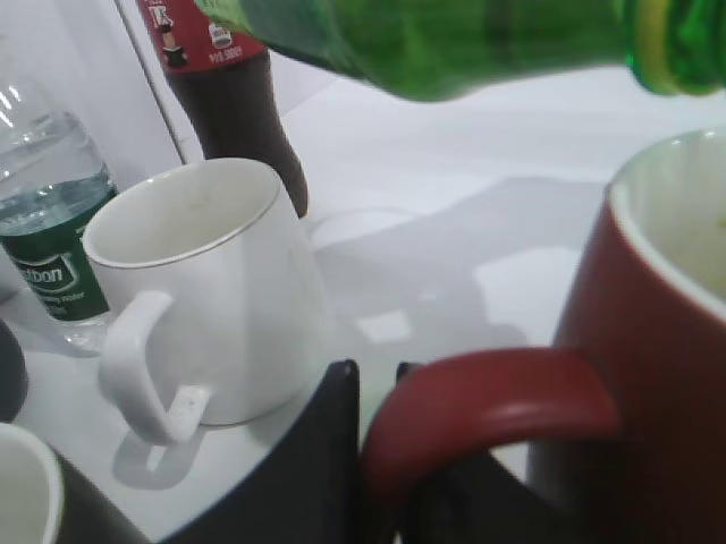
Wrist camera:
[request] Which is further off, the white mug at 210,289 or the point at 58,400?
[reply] The point at 58,400
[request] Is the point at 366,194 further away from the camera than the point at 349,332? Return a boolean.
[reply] True
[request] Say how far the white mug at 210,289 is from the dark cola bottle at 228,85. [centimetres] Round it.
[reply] 13cm
